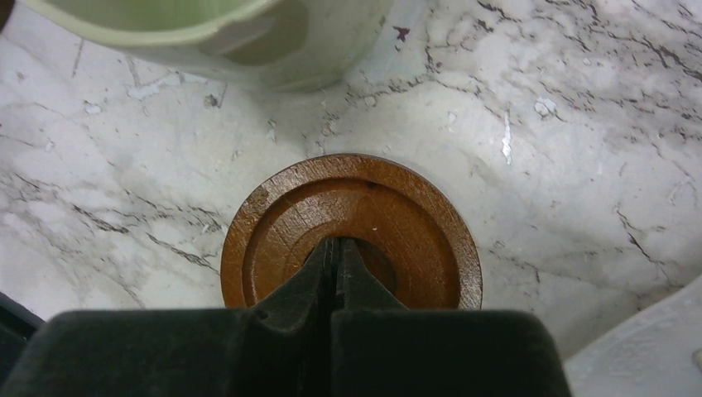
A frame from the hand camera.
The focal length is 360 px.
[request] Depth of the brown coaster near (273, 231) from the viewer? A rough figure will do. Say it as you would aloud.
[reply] one hundred fifty-four millimetres
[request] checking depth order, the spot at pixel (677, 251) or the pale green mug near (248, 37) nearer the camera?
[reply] the pale green mug near (248, 37)
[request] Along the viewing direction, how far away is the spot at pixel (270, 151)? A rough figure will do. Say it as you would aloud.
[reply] one hundred fifty-five millimetres
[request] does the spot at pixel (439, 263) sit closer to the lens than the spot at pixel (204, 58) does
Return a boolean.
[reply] false
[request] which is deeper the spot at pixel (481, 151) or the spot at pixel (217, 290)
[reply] the spot at pixel (217, 290)
